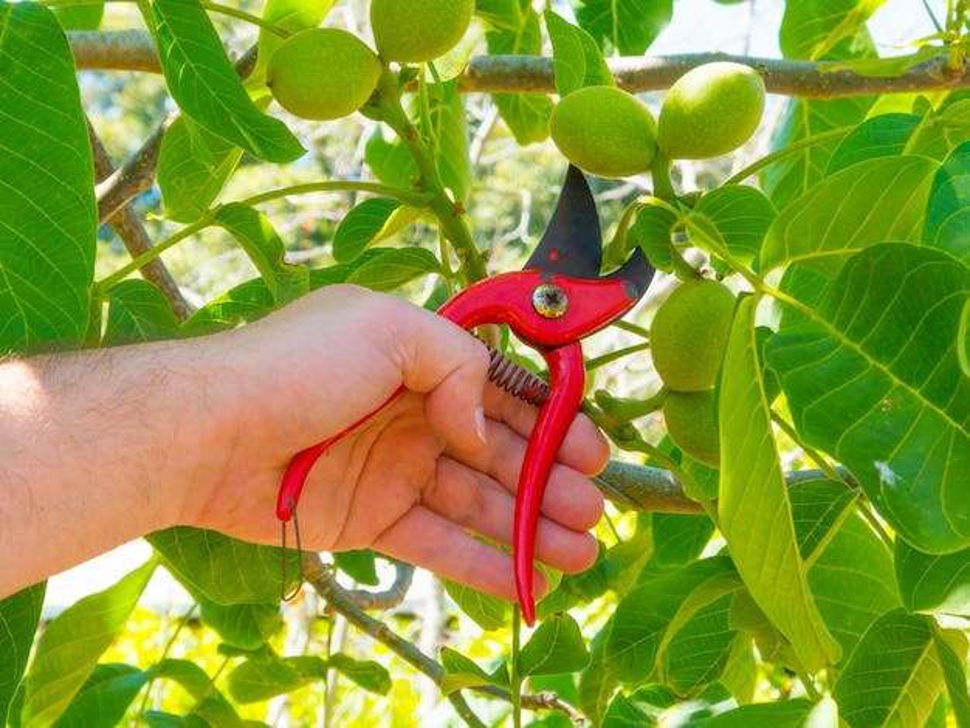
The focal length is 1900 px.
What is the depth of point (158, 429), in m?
0.77
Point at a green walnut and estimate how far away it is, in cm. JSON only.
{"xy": [323, 73], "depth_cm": 78.0}
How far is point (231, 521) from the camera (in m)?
0.82
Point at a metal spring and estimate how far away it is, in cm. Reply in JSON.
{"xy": [516, 378], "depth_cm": 81.9}
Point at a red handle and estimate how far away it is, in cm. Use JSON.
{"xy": [544, 462], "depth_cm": 79.6}
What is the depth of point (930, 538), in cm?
65.6
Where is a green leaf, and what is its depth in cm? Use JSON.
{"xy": [764, 501], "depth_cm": 68.0}
